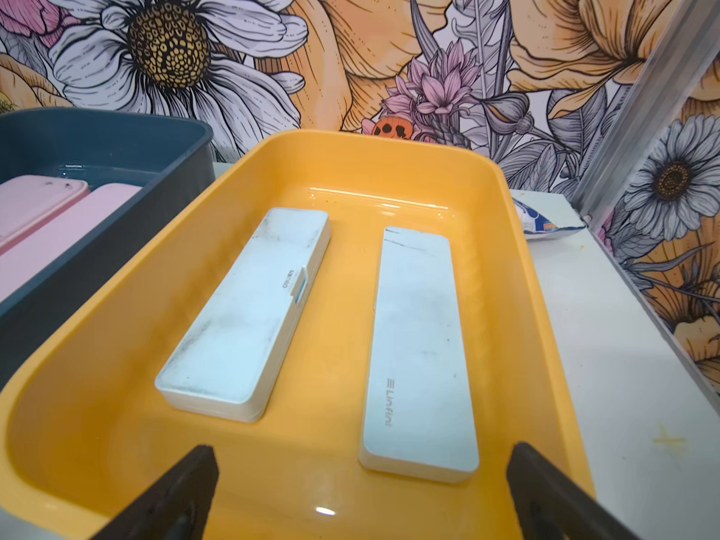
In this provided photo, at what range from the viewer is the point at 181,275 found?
0.726 feet

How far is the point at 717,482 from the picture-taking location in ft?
0.568

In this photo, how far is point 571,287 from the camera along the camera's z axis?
0.952ft

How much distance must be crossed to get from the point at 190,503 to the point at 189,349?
0.130m

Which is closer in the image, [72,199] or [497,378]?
[497,378]

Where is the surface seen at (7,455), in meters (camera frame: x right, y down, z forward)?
(-0.135, 0.066, 0.114)

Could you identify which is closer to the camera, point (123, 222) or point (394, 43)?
point (123, 222)

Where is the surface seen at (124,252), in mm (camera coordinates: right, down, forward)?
(-186, -13, 241)

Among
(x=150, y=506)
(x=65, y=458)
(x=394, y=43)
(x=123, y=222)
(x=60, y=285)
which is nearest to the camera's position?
(x=150, y=506)

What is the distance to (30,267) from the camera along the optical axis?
0.771ft

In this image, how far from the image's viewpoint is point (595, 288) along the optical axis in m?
0.293

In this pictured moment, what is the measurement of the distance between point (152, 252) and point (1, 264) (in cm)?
14.9

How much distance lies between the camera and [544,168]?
45.1 cm

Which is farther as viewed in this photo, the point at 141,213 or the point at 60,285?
the point at 141,213

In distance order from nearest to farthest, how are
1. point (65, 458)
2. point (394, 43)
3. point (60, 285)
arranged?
point (65, 458)
point (60, 285)
point (394, 43)

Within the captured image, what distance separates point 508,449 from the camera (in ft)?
0.530

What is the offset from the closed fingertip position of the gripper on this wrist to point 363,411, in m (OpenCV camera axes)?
(0.002, 0.026, 0.088)

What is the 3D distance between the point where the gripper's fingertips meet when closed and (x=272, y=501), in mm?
99

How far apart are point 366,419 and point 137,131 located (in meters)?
0.409

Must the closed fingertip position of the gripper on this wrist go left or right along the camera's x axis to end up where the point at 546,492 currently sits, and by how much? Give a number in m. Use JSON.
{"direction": "right", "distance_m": 0.045}

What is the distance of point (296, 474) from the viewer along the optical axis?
0.542 feet

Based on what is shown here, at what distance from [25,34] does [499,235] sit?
582 mm

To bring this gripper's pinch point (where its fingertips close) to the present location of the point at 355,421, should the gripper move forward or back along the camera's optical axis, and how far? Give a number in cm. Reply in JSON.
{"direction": "forward", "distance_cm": 9.4}

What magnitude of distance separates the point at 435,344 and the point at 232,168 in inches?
8.97

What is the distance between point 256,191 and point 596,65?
421 mm

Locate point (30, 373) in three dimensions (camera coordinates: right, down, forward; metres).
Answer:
(-0.145, 0.043, 0.132)

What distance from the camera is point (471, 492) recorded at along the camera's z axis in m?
0.162
